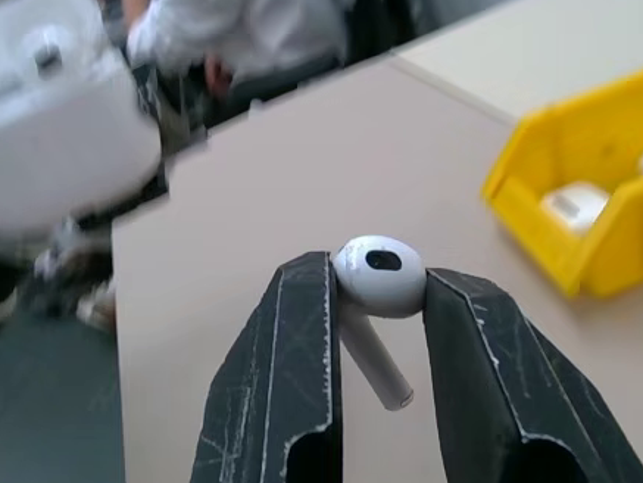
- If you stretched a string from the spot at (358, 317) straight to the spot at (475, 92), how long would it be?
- 56.9 cm
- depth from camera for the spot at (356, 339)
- 10.6 cm
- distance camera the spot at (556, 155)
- 39.3 cm
